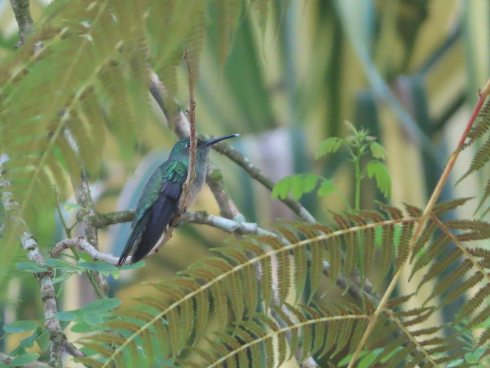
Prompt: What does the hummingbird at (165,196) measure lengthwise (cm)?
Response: It's about 10.8 centimetres long.

